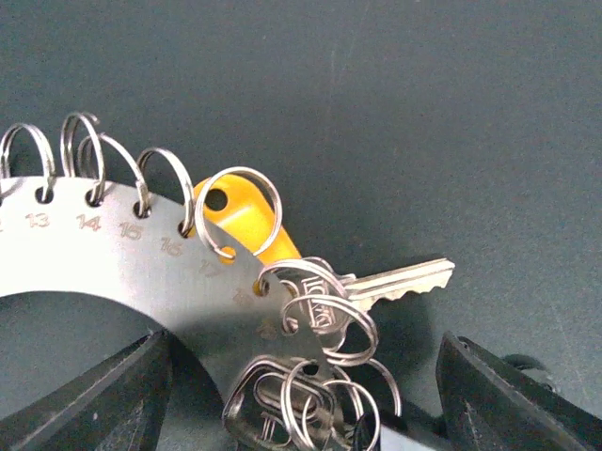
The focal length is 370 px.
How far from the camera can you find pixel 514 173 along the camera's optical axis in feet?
0.341

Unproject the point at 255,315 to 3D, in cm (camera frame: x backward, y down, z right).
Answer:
(-8.7, 2.0, -1.1)

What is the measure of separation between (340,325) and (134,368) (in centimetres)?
4.7

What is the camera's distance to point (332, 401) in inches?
3.41

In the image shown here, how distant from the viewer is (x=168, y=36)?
99mm

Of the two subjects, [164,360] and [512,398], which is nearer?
[512,398]

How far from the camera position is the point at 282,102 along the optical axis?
101 millimetres

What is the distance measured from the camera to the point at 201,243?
0.086 m

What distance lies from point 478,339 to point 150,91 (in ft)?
0.370

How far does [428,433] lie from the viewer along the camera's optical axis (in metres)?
0.095

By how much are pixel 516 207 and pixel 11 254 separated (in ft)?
0.422

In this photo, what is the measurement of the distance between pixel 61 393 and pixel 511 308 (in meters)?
0.108

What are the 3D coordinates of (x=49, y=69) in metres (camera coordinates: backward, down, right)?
(-0.097, -0.042, -0.067)

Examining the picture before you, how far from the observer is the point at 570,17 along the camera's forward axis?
106mm

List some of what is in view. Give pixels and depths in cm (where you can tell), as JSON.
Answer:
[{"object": "orange-headed key", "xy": [252, 225], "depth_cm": 9.5}, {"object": "silver key", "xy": [400, 282], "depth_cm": 9.8}, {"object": "keyring", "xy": [113, 258]}, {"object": "dark-headed key", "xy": [268, 413], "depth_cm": 8.5}]

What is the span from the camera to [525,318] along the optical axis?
10.3cm
